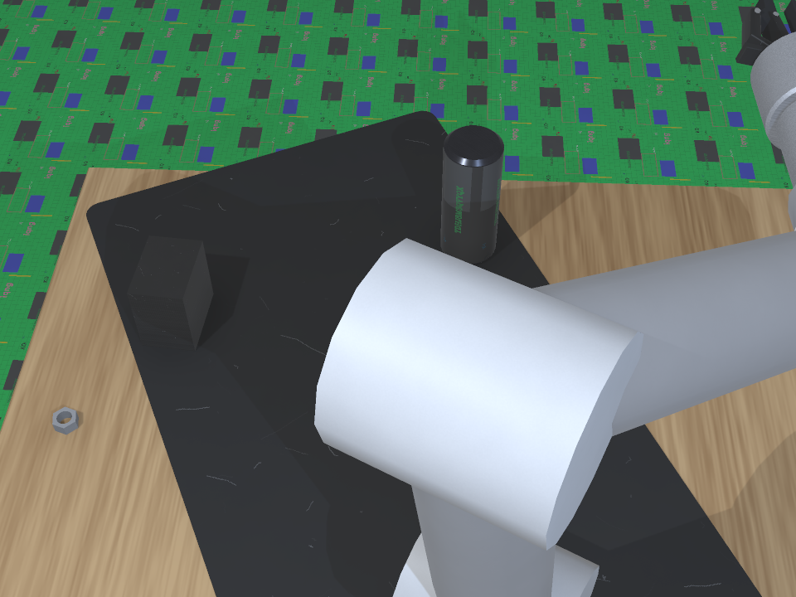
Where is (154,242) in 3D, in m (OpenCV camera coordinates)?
(-0.214, -0.049, 0.985)

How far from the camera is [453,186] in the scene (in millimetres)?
988

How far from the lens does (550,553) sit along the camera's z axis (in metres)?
0.597

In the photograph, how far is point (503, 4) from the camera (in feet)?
9.123

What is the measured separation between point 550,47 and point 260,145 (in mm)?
746

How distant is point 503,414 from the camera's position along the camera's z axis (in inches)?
16.52

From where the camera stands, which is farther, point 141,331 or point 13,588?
point 141,331

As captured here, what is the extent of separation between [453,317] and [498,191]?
58.0cm

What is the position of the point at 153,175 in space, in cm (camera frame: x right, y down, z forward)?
(-25.1, -12.6, 114.8)

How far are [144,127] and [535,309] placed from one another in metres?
2.179

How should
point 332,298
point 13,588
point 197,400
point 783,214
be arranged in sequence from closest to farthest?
point 13,588 < point 197,400 < point 332,298 < point 783,214

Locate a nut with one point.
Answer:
[63, 415]

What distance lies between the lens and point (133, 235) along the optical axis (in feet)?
3.577

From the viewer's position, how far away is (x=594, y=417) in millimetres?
424

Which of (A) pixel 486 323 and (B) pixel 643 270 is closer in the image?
(A) pixel 486 323

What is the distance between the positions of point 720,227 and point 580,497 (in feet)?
2.214

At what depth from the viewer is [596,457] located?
480mm

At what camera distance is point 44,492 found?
0.909 meters
